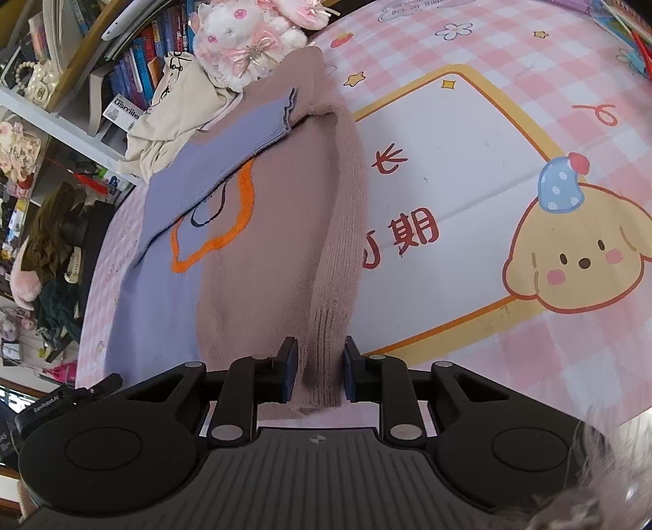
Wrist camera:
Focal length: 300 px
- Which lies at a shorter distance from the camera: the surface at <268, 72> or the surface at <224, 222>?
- the surface at <224, 222>
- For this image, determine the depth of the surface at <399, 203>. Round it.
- 18 centimeters
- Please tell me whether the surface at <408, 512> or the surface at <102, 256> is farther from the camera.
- the surface at <102, 256>
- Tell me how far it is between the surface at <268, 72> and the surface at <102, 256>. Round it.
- 60 centimeters
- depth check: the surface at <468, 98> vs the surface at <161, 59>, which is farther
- the surface at <161, 59>
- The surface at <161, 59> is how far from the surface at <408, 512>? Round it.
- 73 centimeters
